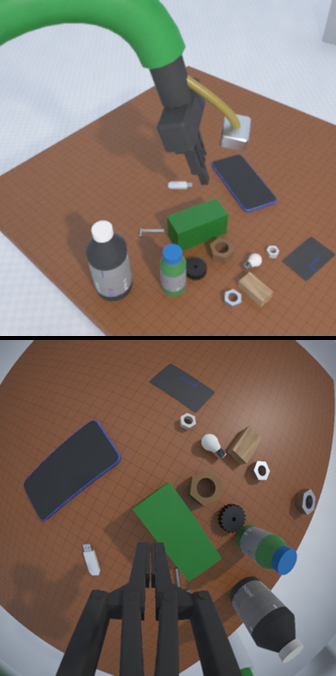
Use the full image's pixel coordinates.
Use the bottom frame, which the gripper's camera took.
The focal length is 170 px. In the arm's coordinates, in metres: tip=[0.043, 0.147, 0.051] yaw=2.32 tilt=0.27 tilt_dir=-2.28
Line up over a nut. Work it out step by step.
Nut: at (213, 485)
Going straight down, the gripper lands at: (152, 528)
Offset right in the picture: about 0.077 m
Offset up in the picture: about 0.046 m
Picture right, in the arm's axes = (cos(yaw), sin(yaw)) = (cos(2.32), sin(2.32)) = (-0.681, 0.732)
Picture up, in the arm's axes = (-sin(yaw), cos(yaw)) = (-0.732, -0.681)
Move = offset right * picture right + offset up * picture up = 0.077 * (-0.681, 0.732) + 0.046 * (-0.732, -0.681) = (-0.086, 0.025) m
New position = tip + move = (0.043, 0.147) + (-0.086, 0.025) = (-0.043, 0.172) m
Length of the move = sqrt((-0.086)^2 + 0.025^2) = 0.090 m
Lined up before moving (within 0.02 m)? 0.090 >= 0.02, so no
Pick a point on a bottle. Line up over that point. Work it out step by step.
Bottle: at (266, 549)
Going straight down, the gripper lands at: (152, 528)
Offset right in the picture: about 0.127 m
Offset up in the picture: about -0.022 m
Picture right, in the arm's axes = (cos(yaw), sin(yaw)) = (cos(2.32), sin(2.32)) = (-0.681, 0.732)
Picture up, in the arm's axes = (-sin(yaw), cos(yaw)) = (-0.732, -0.681)
Move = offset right * picture right + offset up * picture up = 0.127 * (-0.681, 0.732) + (-0.022) * (-0.732, -0.681) = (-0.070, 0.108) m
New position = tip + move = (0.043, 0.147) + (-0.070, 0.108) = (-0.027, 0.255) m
Length of the move = sqrt((-0.070)^2 + 0.108^2) = 0.129 m
Lined up before moving (within 0.02 m)? 0.129 >= 0.02, so no
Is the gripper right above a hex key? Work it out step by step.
Hex key: at (178, 578)
Going straight down, the gripper lands at: (152, 528)
Offset right in the picture: about 0.039 m
Offset up in the picture: about -0.089 m
Picture right, in the arm's axes = (cos(yaw), sin(yaw)) = (cos(2.32), sin(2.32)) = (-0.681, 0.732)
Picture up, in the arm's axes = (-sin(yaw), cos(yaw)) = (-0.732, -0.681)
Move = offset right * picture right + offset up * picture up = 0.039 * (-0.681, 0.732) + (-0.089) * (-0.732, -0.681) = (0.039, 0.089) m
New position = tip + move = (0.043, 0.147) + (0.039, 0.089) = (0.082, 0.236) m
Length of the move = sqrt(0.039^2 + 0.089^2) = 0.097 m
Lined up (within 0.02 m)? 0.097 >= 0.02, so no
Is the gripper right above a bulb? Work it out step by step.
Bulb: at (213, 445)
Going straight down, the gripper lands at: (152, 528)
Offset right in the picture: about 0.075 m
Offset up in the picture: about 0.097 m
Picture right, in the arm's axes = (cos(yaw), sin(yaw)) = (cos(2.32), sin(2.32)) = (-0.681, 0.732)
Picture up, in the arm's axes = (-sin(yaw), cos(yaw)) = (-0.732, -0.681)
Move = offset right * picture right + offset up * picture up = 0.075 * (-0.681, 0.732) + 0.097 * (-0.732, -0.681) = (-0.122, -0.011) m
New position = tip + move = (0.043, 0.147) + (-0.122, -0.011) = (-0.079, 0.136) m
Length of the move = sqrt((-0.122)^2 + (-0.011)^2) = 0.122 m
Lined up (within 0.02 m)? 0.122 >= 0.02, so no
